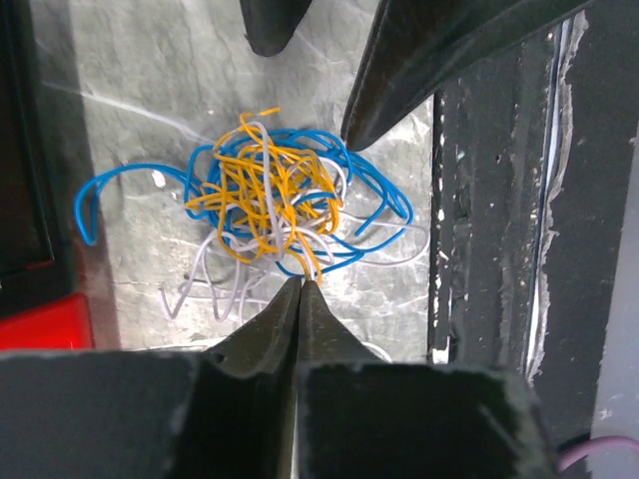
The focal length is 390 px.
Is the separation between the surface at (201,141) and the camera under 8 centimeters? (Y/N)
N
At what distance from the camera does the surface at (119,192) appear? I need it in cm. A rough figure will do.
18 centimeters
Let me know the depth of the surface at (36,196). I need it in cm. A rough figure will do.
14 centimeters
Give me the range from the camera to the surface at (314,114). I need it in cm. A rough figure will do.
18 centimeters
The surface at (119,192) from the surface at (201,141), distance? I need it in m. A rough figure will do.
0.04 meters
